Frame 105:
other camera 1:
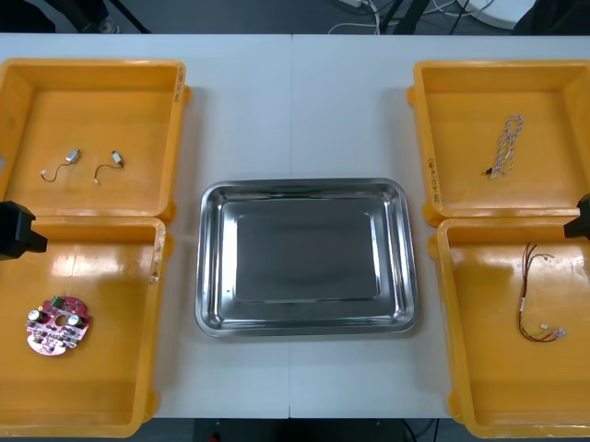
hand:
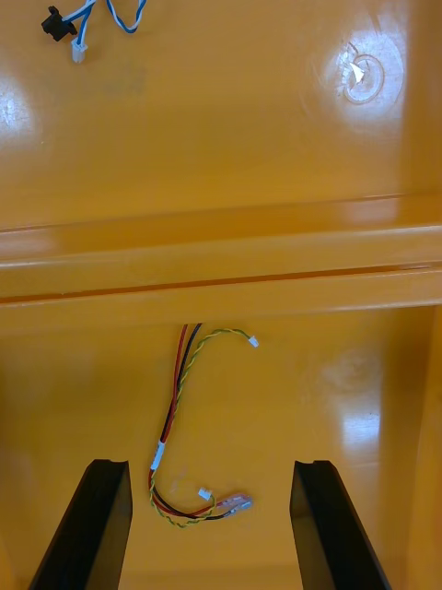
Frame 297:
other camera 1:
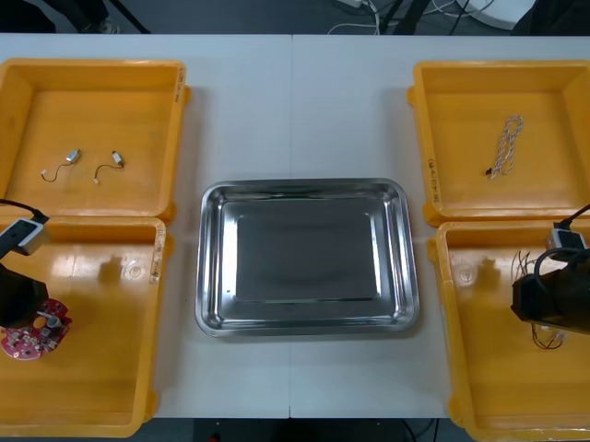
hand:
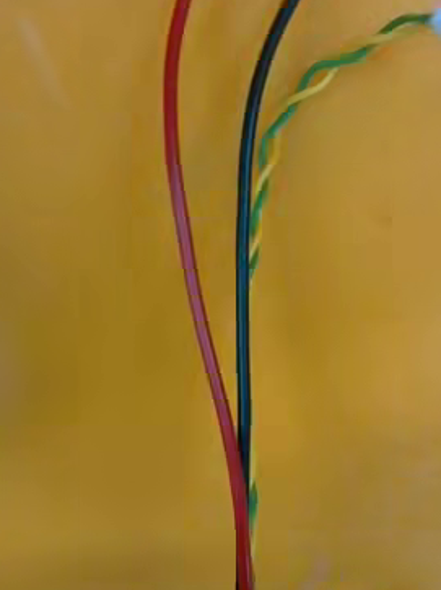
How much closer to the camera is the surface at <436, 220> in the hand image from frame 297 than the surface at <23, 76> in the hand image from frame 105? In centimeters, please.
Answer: 6.9 cm
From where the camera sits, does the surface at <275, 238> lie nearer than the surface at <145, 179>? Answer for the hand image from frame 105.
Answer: yes
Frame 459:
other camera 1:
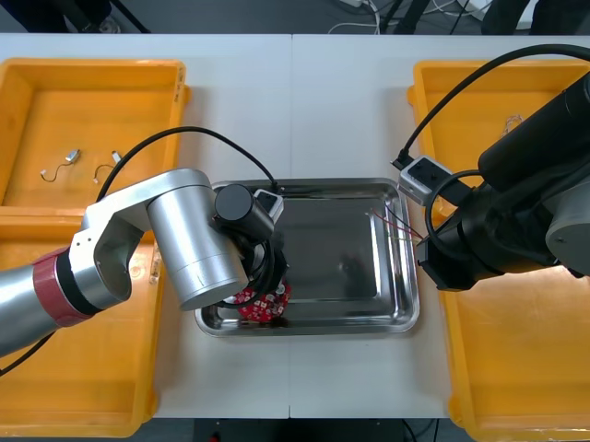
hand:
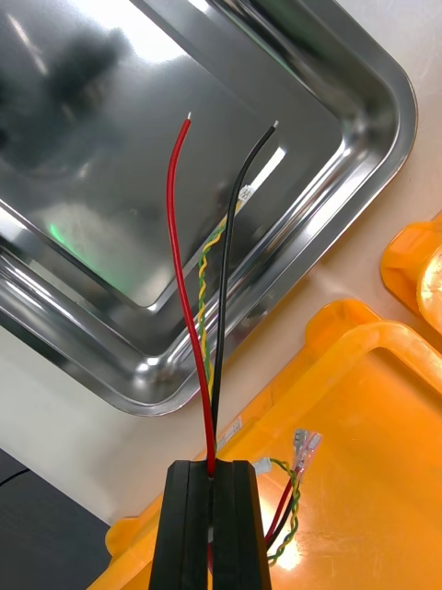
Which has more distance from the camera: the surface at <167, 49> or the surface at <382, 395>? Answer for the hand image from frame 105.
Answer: the surface at <382, 395>
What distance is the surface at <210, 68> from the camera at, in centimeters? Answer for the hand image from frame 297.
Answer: about 9.4 cm
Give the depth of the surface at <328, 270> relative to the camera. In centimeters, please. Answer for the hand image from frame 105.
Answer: about 14.1 cm
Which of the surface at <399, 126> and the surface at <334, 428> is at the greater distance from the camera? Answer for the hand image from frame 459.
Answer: the surface at <334, 428>
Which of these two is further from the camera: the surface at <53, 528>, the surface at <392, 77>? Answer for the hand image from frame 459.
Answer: the surface at <53, 528>
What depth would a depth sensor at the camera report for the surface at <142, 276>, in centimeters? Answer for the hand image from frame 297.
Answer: about 10.5 cm
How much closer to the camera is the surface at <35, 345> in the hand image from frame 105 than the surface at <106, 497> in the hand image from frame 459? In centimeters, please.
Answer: 8.4 cm
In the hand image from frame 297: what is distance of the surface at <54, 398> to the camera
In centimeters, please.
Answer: about 11.2 cm
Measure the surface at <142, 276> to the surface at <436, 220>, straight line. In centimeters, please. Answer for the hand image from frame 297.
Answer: about 4.9 cm
